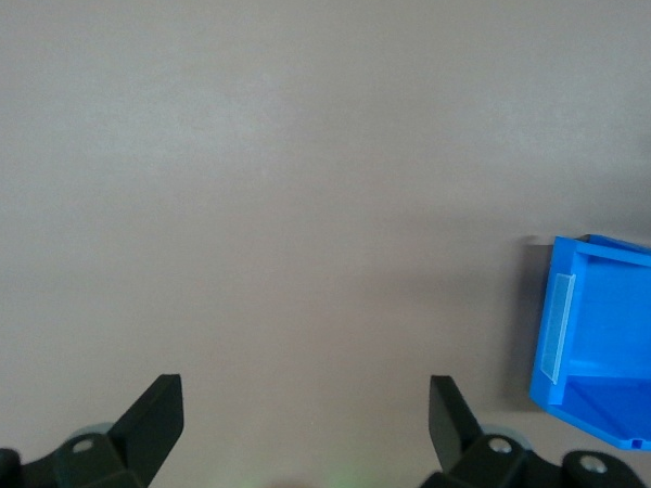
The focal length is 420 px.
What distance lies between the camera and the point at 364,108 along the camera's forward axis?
575 mm

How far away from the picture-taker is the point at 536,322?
624mm

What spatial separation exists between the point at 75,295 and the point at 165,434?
59.9 cm

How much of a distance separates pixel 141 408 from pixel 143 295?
0.556 meters

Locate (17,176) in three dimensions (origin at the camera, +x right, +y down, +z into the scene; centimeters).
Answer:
(-44.4, -9.8, 60.9)

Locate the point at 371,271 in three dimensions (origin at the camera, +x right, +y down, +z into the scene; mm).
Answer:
(68, 41, 617)

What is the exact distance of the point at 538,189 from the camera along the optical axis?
23.12 inches

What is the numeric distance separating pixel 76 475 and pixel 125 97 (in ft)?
1.946

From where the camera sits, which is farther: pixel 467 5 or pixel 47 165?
pixel 47 165

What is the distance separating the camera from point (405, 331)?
2.078 ft

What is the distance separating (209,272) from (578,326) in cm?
55.7

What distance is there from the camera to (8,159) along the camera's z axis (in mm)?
605

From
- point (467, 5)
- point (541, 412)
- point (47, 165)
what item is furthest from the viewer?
point (541, 412)

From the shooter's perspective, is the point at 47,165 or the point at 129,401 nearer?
the point at 47,165

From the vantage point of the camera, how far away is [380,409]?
65.9 cm

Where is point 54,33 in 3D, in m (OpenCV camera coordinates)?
(-0.366, -0.285, 0.571)

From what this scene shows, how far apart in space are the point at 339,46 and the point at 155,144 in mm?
288

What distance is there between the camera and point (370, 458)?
676mm

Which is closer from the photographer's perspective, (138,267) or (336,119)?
(336,119)

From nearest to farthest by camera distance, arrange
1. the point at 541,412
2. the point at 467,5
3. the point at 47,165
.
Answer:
the point at 467,5 → the point at 47,165 → the point at 541,412

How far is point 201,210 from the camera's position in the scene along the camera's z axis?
0.609 m

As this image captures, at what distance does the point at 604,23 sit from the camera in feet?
1.784

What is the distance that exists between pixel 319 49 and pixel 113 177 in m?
0.342
